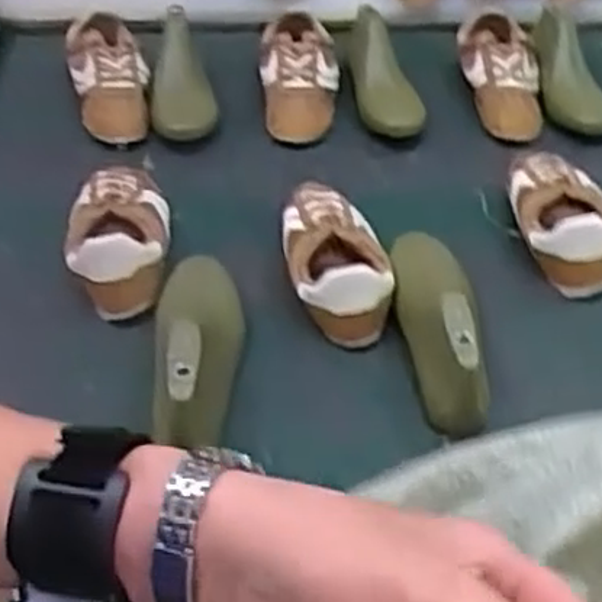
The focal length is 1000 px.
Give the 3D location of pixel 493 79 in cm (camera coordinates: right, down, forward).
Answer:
(23.4, -26.9, 121.3)

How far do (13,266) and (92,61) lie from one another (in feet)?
0.973

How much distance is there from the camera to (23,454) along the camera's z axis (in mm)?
325

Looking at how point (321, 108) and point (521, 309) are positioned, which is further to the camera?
point (321, 108)

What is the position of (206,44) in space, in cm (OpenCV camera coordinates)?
(-12.6, -34.2, 133.4)

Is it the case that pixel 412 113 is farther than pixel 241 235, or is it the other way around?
pixel 412 113

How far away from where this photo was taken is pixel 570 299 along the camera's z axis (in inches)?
39.86

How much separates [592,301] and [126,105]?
1.819 ft

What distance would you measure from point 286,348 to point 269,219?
5.60 inches

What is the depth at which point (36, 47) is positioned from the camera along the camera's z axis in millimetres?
1264

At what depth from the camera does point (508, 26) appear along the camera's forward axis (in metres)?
1.250

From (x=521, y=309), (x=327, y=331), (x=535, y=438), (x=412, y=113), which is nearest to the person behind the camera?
(x=535, y=438)

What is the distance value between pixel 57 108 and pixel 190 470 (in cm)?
94.8

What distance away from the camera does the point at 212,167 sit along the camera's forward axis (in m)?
1.098

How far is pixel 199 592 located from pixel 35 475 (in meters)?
0.065

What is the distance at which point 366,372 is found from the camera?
3.051ft

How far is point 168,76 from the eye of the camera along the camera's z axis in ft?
3.789

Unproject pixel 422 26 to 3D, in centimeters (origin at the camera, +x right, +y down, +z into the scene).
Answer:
(17.1, -38.4, 140.4)

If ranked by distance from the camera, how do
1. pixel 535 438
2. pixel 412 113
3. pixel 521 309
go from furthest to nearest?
pixel 412 113, pixel 521 309, pixel 535 438

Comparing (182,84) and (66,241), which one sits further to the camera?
(182,84)

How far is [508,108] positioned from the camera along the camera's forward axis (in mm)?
1230

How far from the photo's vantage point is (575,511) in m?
0.392

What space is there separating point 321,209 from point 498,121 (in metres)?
0.350
